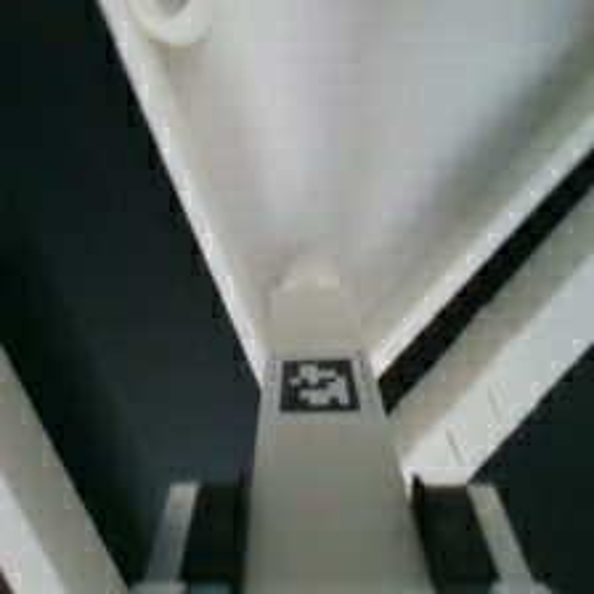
the tabletop seen at <346, 160> camera distance (m): 0.197
point <475, 94> camera range (m): 0.192
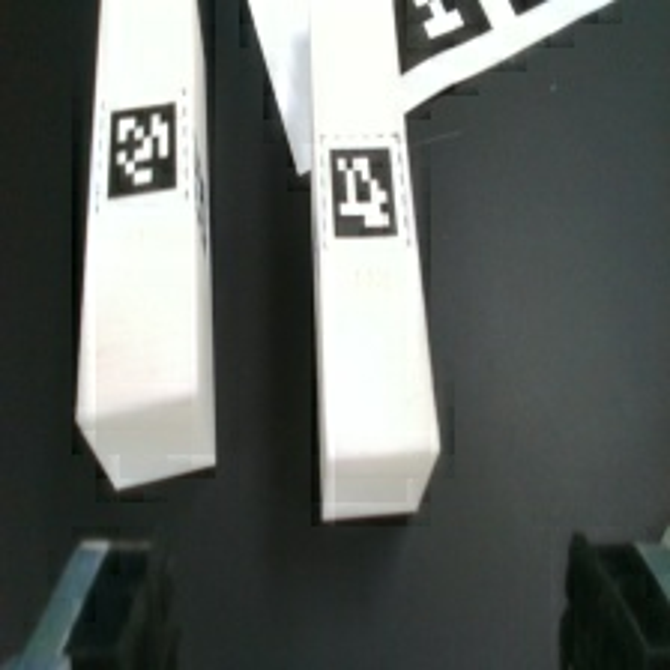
point <593, 115> camera distance (m): 0.203
point <623, 474> camera range (m): 0.158
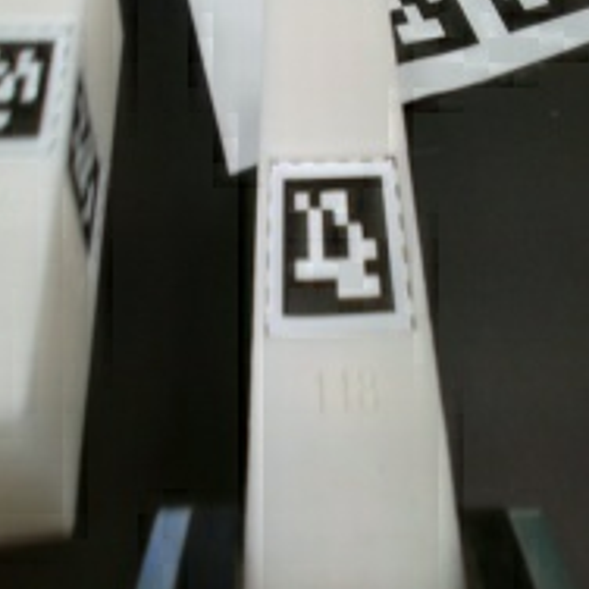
point <452, 95> camera distance (m): 0.171
point <496, 371> camera range (m): 0.133
